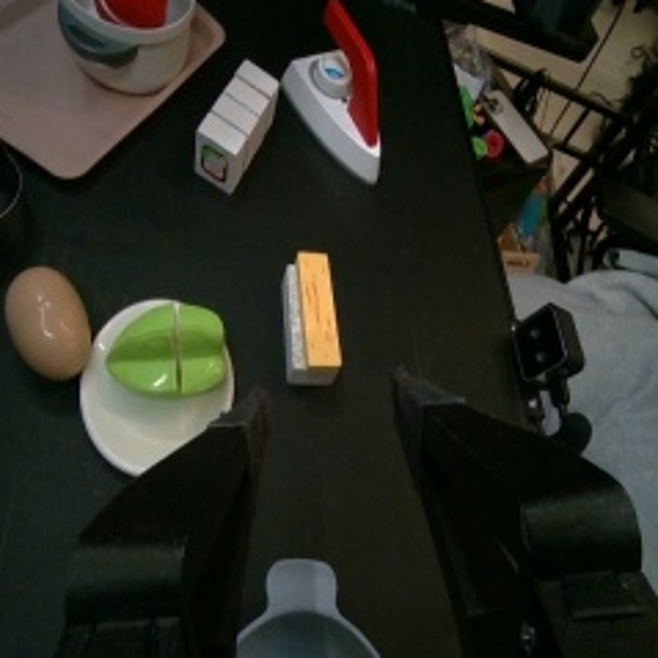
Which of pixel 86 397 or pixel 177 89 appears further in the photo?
pixel 177 89

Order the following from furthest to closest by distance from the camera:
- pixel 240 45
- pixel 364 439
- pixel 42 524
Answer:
pixel 240 45 → pixel 364 439 → pixel 42 524

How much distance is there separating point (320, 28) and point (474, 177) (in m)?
0.22

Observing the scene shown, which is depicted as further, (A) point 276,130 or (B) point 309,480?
(A) point 276,130

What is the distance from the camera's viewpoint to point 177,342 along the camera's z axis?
271mm

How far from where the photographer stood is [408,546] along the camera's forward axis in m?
0.31

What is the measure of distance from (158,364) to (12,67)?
0.25 meters

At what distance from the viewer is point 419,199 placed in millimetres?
442

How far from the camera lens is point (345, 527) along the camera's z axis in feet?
1.00

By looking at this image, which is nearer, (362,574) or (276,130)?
(362,574)

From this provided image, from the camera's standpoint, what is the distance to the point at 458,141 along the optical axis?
0.49 m

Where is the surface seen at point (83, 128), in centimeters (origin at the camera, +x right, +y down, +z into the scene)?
(-20.3, -12.5, 35.2)

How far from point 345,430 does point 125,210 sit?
0.22 metres

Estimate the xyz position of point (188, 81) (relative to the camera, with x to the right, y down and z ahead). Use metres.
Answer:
(-0.134, -0.177, 0.408)

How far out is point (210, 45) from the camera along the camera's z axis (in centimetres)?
42.9

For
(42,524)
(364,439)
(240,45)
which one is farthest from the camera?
(240,45)

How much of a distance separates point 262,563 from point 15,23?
1.308 ft

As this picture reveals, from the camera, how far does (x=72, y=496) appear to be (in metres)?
0.26

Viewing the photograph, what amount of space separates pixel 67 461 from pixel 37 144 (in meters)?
0.20

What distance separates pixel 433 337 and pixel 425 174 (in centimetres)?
14.7

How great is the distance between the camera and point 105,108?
0.37m

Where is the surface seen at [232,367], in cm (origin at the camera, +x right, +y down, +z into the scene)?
(-7.1, 2.1, 31.8)

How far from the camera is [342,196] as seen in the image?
0.41 m
